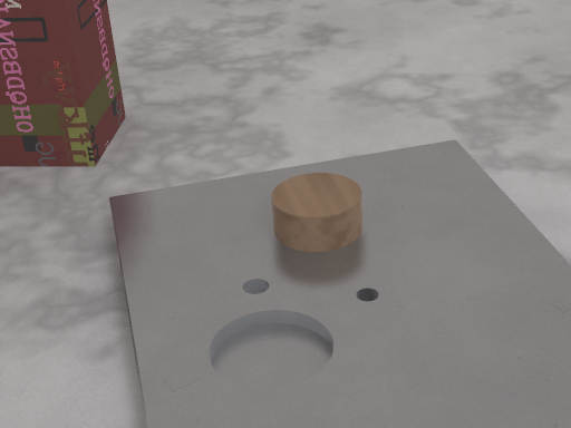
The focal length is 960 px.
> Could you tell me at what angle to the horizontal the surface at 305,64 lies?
around 0 degrees
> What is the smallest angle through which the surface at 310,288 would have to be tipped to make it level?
around 0 degrees
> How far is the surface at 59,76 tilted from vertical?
around 0 degrees
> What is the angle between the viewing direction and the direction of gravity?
around 60 degrees
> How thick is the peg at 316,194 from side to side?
around 1 in
